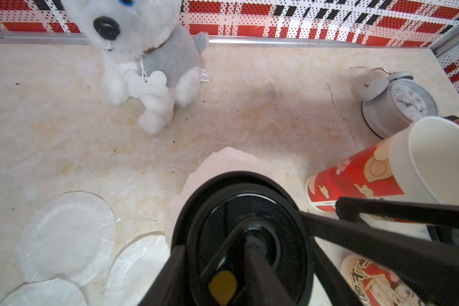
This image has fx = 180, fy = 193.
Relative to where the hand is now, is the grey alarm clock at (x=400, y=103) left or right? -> right
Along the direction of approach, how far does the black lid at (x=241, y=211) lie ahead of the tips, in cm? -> 1.2
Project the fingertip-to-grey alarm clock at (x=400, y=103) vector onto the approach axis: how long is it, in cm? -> 27.5
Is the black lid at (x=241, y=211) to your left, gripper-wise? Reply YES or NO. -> NO.
